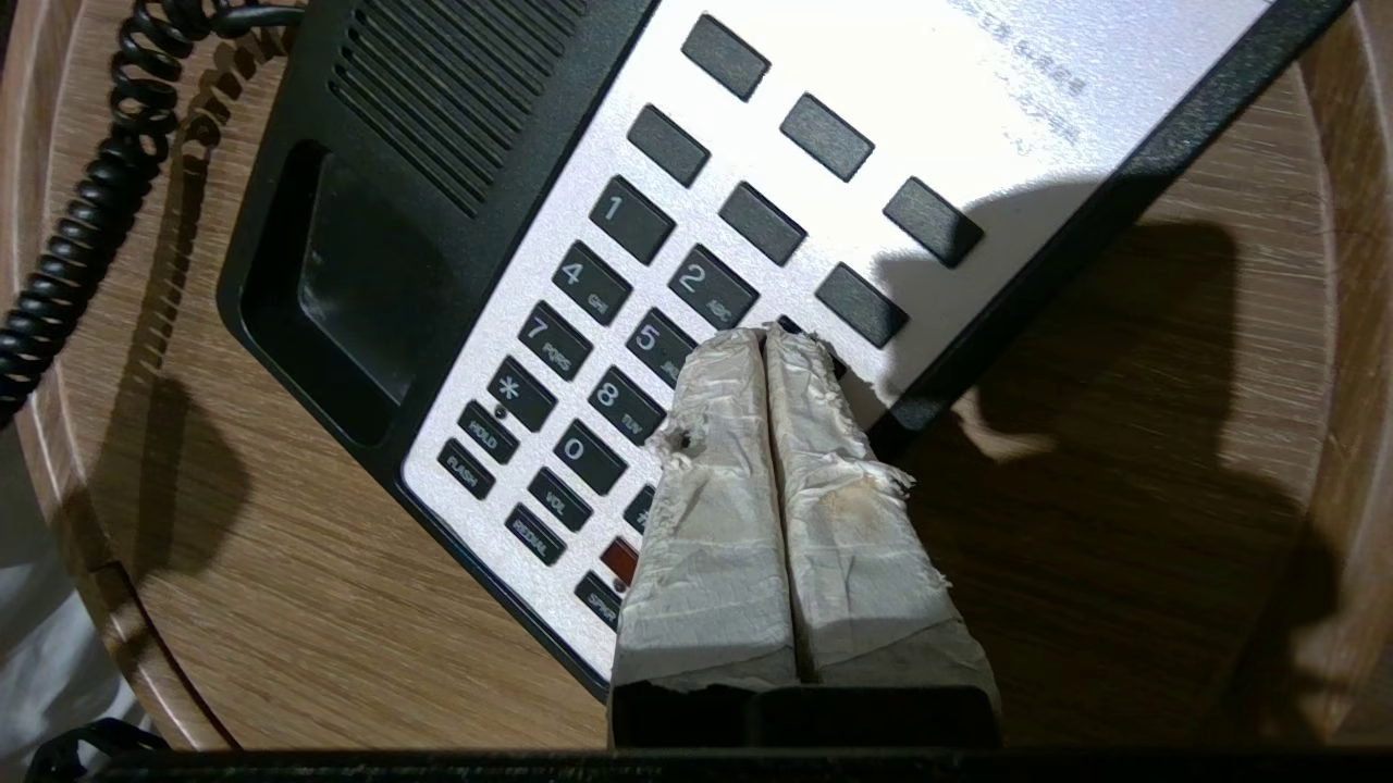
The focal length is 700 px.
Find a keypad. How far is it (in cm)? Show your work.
Pixel: (709, 286)
Endpoints: (682, 263), (742, 315)
Size in pixels = √((742 - 682)² + (315 - 263)²) = 79 px
True size ≈ 1.4 cm
Depth = focal length × true size / size in pixels = 700 × 1.4 / 79 = 12.4 cm
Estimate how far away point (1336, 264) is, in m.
0.122
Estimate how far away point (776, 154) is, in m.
0.114
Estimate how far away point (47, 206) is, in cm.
23.1
